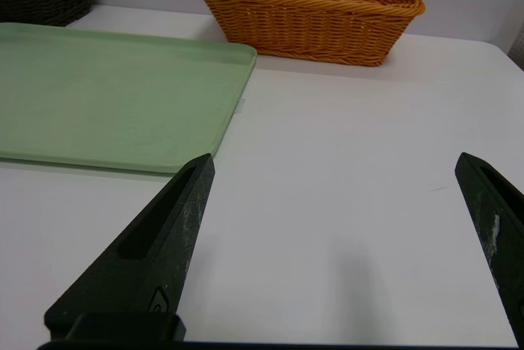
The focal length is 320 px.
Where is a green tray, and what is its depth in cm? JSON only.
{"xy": [115, 100], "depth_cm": 32.6}
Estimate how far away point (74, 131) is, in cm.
28.4
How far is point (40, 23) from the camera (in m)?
0.447
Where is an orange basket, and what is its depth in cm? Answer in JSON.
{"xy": [346, 32], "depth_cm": 40.3}
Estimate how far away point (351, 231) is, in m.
0.229
